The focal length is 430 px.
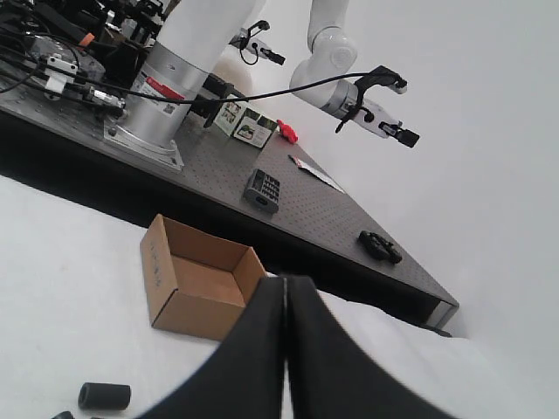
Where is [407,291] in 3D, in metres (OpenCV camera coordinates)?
(0.270, 0.214, 0.918)

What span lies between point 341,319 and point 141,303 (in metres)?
0.36

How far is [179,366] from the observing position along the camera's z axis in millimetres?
399

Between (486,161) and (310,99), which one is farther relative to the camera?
(486,161)

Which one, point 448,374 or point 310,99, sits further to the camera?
point 310,99

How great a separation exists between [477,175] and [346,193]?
1.567 feet

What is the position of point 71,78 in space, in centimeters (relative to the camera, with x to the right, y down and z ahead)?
(-30.5, -16.4, 63.5)

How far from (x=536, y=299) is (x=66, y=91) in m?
0.94

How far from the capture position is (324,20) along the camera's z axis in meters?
0.80

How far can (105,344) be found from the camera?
1.221ft

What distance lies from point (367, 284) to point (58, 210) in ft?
1.92

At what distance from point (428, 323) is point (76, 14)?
1.09 m

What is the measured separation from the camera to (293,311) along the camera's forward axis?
0.315 feet

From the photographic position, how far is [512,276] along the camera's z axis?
93.8 centimetres

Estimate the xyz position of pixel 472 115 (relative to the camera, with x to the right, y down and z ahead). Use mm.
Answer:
(513, -201, 1157)

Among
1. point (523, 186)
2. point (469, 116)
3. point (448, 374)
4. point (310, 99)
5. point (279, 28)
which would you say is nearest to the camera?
point (448, 374)

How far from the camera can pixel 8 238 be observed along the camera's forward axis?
1.372ft

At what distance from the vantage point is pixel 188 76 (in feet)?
2.15

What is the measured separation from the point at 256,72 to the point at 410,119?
1103 millimetres

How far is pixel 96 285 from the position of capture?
43.2 centimetres

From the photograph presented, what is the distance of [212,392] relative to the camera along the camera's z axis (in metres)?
0.07

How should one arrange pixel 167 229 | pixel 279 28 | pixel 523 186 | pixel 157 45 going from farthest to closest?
pixel 279 28
pixel 523 186
pixel 157 45
pixel 167 229

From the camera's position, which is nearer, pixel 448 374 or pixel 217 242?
pixel 217 242
